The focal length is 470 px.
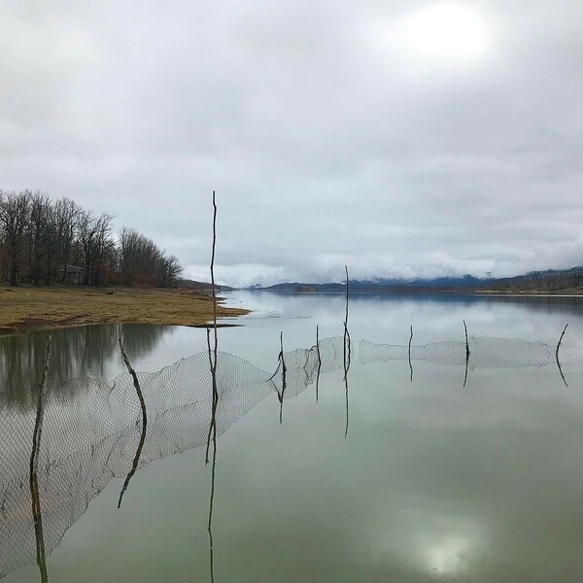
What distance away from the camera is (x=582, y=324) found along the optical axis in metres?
41.0

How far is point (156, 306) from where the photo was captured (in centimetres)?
4959

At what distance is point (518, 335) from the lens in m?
34.4

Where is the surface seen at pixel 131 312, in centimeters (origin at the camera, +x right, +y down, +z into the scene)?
(-1420, 186, 4153)

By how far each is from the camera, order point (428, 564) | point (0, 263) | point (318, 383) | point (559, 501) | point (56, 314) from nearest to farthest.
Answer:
point (428, 564) < point (559, 501) < point (318, 383) < point (56, 314) < point (0, 263)

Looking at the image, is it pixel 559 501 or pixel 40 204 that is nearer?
pixel 559 501

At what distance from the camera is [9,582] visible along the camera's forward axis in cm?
549

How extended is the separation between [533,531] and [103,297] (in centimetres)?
5258

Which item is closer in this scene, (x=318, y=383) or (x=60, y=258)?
(x=318, y=383)

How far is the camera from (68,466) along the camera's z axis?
8.12m

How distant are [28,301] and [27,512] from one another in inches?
1472

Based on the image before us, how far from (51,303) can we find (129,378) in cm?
3014

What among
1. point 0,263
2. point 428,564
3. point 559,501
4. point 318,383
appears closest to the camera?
point 428,564

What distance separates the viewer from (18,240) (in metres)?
55.9

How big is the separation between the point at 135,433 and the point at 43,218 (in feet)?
211

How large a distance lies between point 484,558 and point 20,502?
21.6 feet

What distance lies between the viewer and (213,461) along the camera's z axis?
940cm

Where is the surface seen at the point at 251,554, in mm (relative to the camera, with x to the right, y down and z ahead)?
(-537, 3498, 6223)

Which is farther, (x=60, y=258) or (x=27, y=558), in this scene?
(x=60, y=258)

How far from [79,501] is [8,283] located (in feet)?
180

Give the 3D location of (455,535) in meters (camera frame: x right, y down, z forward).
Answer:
(2.29, 3.42, 6.54)

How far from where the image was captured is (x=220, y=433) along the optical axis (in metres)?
10.9

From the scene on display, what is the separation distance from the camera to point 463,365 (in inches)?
804
